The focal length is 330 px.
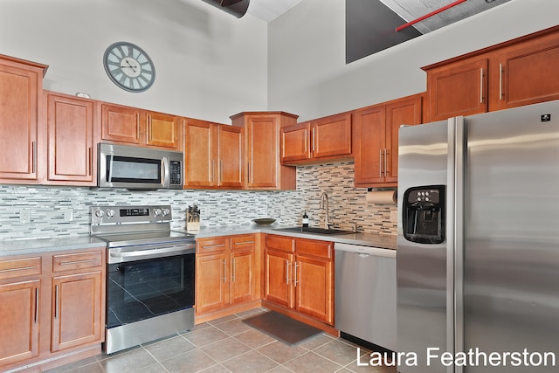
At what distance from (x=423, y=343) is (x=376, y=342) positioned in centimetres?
57

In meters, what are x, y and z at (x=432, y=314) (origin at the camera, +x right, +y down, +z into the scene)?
(0.96, 0.80, 2.06)

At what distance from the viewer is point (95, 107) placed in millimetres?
2955

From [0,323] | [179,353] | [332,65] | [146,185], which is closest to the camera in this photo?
[0,323]

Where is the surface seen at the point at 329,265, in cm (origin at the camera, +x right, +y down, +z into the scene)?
(46, 71, 301)

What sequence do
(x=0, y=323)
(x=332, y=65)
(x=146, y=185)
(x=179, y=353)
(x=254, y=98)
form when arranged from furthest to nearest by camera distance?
(x=254, y=98), (x=332, y=65), (x=146, y=185), (x=179, y=353), (x=0, y=323)

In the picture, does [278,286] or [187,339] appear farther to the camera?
[278,286]

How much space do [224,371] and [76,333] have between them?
1192 millimetres

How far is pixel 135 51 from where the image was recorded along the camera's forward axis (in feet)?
11.9

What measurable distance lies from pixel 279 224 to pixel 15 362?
2882mm

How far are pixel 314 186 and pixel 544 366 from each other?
2663mm

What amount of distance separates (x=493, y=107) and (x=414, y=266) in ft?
3.80

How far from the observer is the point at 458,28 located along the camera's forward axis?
285cm

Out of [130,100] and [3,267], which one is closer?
[3,267]

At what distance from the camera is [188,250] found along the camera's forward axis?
3146mm

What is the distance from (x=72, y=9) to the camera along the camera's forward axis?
10.6 ft

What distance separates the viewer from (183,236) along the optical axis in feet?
10.4

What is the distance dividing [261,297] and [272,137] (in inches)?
73.9

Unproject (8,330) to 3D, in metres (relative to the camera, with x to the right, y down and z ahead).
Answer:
(-1.87, 0.99, 2.28)

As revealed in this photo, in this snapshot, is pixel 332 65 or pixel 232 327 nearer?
pixel 232 327

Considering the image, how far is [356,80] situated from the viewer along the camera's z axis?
12.1 ft

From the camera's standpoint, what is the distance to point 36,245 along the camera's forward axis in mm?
2502

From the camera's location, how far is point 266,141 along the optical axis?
402 centimetres
